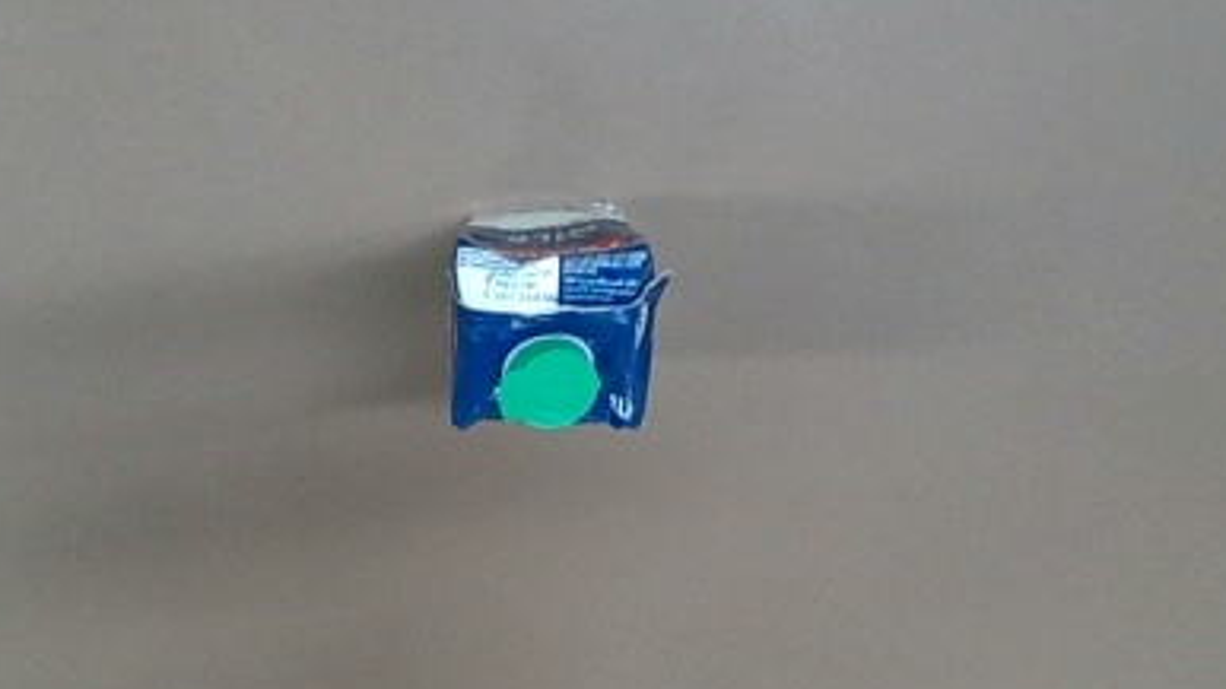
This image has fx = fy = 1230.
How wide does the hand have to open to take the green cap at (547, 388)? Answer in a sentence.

The estimated width of the green cap at (547, 388) is 3.4 cm.

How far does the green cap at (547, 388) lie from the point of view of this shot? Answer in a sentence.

The distance from the camera to the green cap at (547, 388) is 42.0 cm.

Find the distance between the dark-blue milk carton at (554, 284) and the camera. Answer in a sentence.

From where the picture was taken, the dark-blue milk carton at (554, 284) is about 41.6 cm away.

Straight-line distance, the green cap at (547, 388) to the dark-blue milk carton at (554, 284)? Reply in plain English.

Straight-line distance, the green cap at (547, 388) to the dark-blue milk carton at (554, 284): 3.6 cm.

